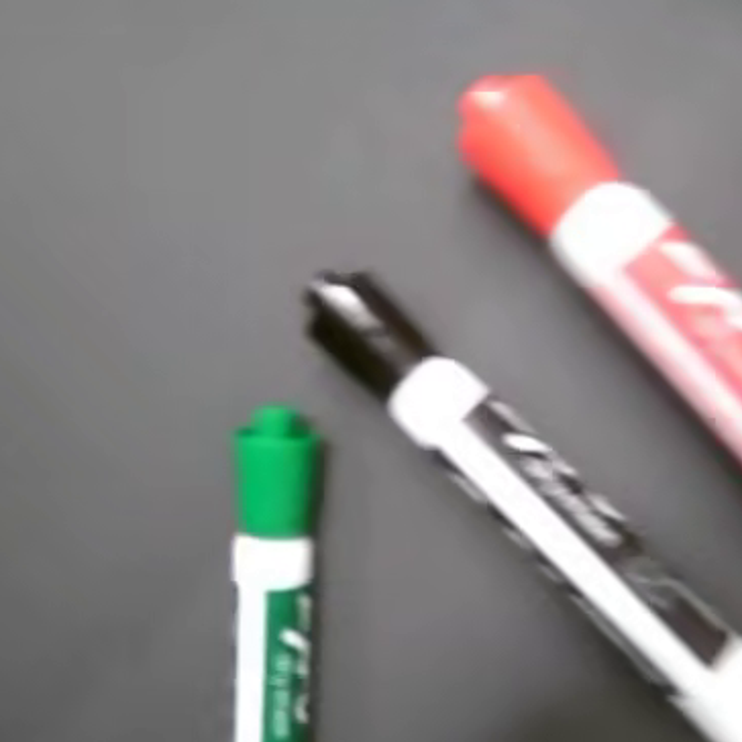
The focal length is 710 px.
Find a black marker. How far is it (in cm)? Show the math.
Position in the image: (563, 514)
Endpoints: (525, 551), (585, 490)
Apparent size = sqrt((585 - 525)**2 + (551 - 490)**2) = 86 px
Actual size ~ 1.8 cm
Depth = focal length * actual size / apparent size = 710 * 1.8 / 86 = 14.9 cm
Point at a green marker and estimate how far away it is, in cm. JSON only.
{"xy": [278, 665], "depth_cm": 17.1}
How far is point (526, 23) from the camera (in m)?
0.15
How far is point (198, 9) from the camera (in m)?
0.17
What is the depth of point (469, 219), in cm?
15.5
